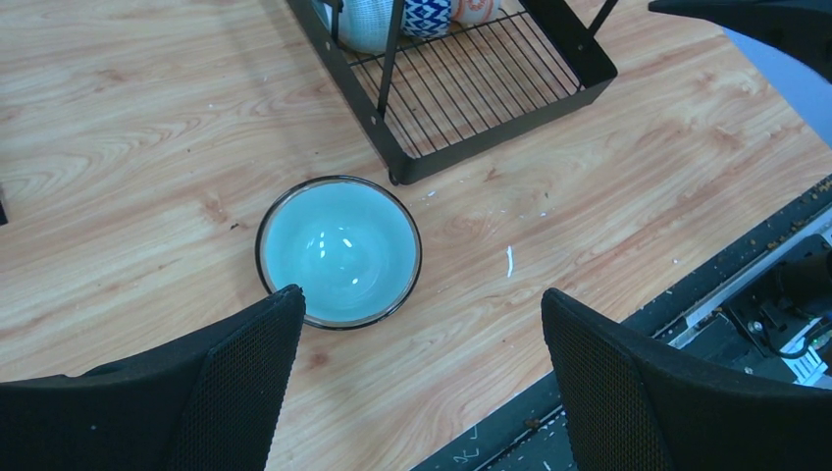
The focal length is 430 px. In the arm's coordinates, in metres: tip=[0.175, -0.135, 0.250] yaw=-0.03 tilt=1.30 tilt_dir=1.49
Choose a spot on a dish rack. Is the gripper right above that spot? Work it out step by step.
Dish rack: pixel (457, 90)
Spot straight below the gripper: (369, 372)
Error right in the picture ≈ 0.080 m
Error up in the picture ≈ 0.324 m
Picture right, in the arm's axes = (cos(yaw), sin(yaw)) = (cos(-0.03), sin(-0.03)) = (1.000, -0.030)
Picture up, in the arm's axes = (-sin(yaw), cos(yaw)) = (0.030, 1.000)
Move = error right × picture right + error up × picture up = 0.080 × (1.000, -0.030) + 0.324 × (0.030, 1.000) = (0.090, 0.322) m
Target = tip + move = (0.175, -0.135) + (0.090, 0.322) = (0.265, 0.187) m
Length of the move = √(0.090² + 0.322²) = 0.334 m
Lined up (within 0.02 m)? 0.334 ≥ 0.02, so no
